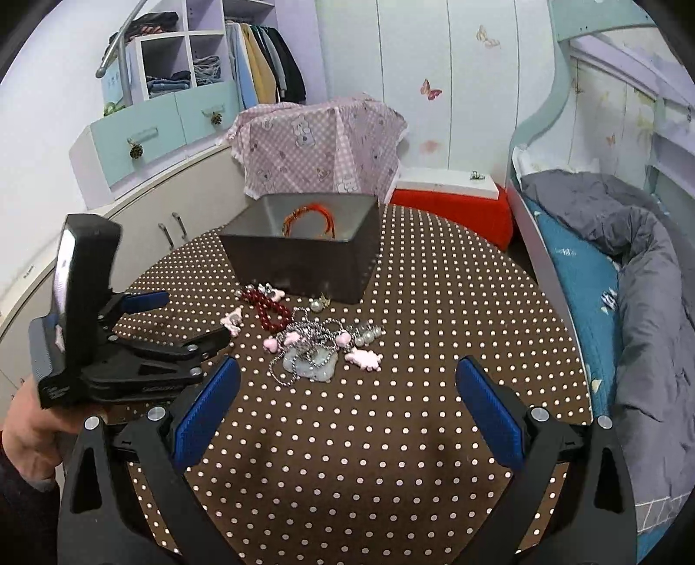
Estimate depth: pixel <535, 117>. Report lengths in cm. Format: JSON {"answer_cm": 100.5}
Find the depth of pixel <402, 366>. Report lengths in cm. Format: JSON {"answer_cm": 19.0}
Roughly how far is pixel <239, 250> from pixel <535, 117> in the actual scene? Report lengths in cm. Format: JSON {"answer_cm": 165.6}
